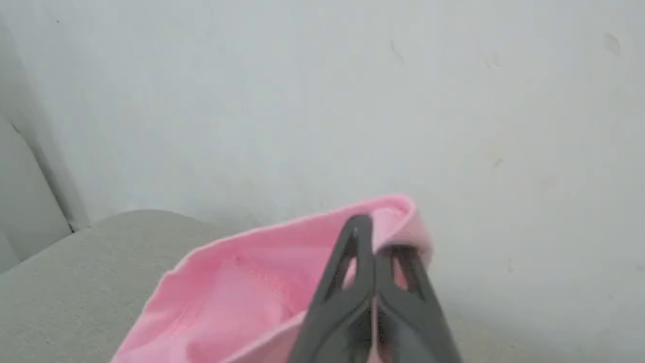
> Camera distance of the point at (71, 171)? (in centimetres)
100.8 centimetres or so.
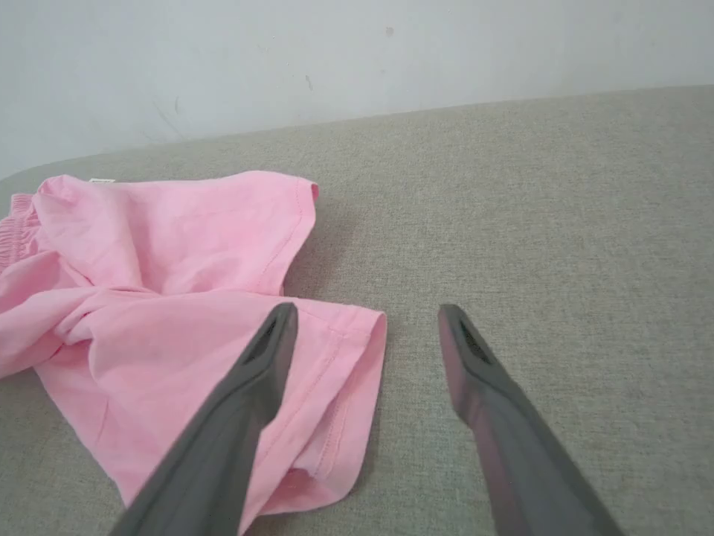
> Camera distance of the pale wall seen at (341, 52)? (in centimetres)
48.5 centimetres or so.
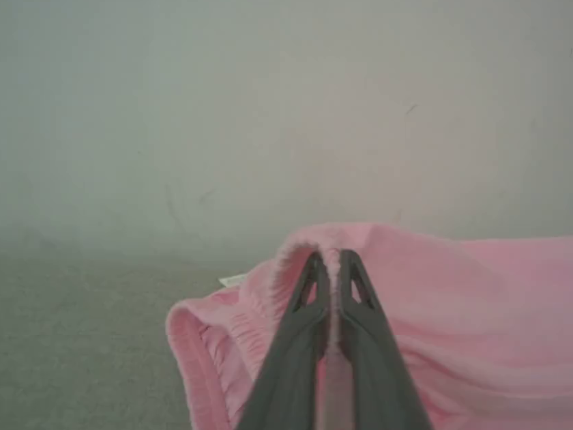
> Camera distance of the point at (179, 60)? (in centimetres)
29.3 centimetres or so.
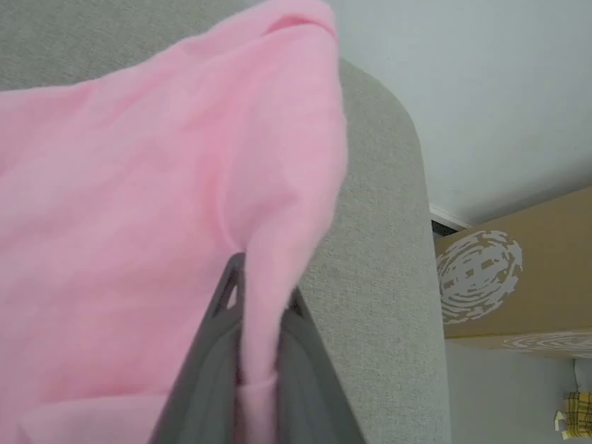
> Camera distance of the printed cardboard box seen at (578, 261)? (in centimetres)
63.6 centimetres or so.
